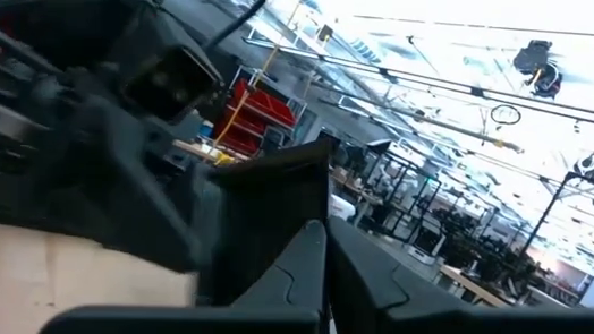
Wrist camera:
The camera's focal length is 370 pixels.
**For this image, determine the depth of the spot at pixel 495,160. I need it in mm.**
About 4537 millimeters.

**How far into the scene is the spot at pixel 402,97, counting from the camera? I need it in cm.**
Depth: 500.5 centimeters.

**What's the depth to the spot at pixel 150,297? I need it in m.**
The depth is 0.477 meters.

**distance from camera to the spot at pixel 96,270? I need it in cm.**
I'd estimate 47.2 centimeters.

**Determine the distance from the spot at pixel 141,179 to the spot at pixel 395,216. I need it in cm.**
About 499.0 centimeters.

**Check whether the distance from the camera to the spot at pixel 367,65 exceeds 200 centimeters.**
yes

